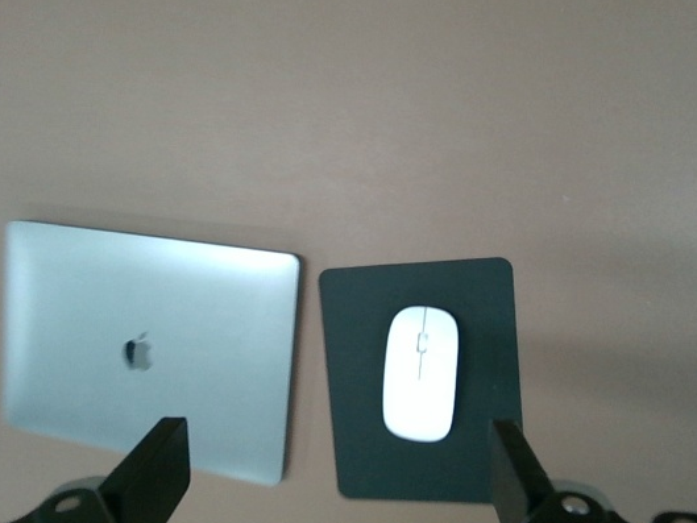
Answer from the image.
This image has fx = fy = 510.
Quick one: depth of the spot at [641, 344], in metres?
~0.388 m.

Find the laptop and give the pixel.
[150, 348]

